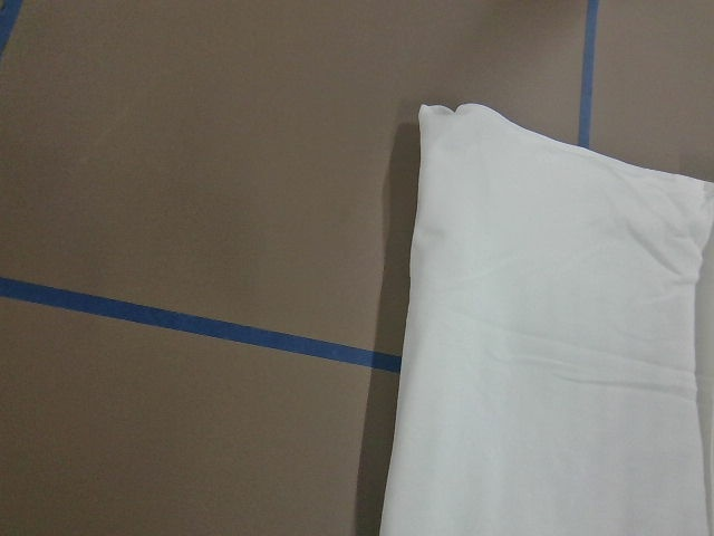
> Depth-wise, point <620, 484> or point <696, 283>: which comes first?
Point <620, 484>.
> Quick one: depth of point <11, 373>? (in cm)
About 27.2 centimeters.
> Which has more distance from the camera: point <399, 29> or point <21, 345>?
Point <399, 29>.
> What's the z-distance of point <264, 283> from the camera? (in cm)
About 31.5 centimeters.
> How far would I have to move to get from point <21, 345> to point <560, 42> in a straight line? (in cm)
About 43.0 centimeters.
> Depth reading at point <560, 42>? (in cm)
About 41.4 centimeters.
> What's the spatial distance between point <399, 29> and point <11, 373>? (in cm)
About 33.1 centimeters.
> distance from point <696, 283> to point <620, 484>? (in cm)
About 16.4 centimeters.
